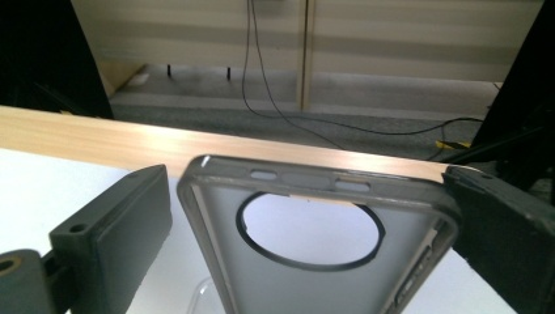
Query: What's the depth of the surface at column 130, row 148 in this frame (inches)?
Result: 14.8 in.
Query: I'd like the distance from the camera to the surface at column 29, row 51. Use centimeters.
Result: 107.8 cm.
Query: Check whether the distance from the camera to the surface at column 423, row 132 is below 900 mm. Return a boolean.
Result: False
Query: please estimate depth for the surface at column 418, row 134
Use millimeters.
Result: 1434 mm.
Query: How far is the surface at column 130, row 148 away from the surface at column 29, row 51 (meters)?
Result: 1.098 m.
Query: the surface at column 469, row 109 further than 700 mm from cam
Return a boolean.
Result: True
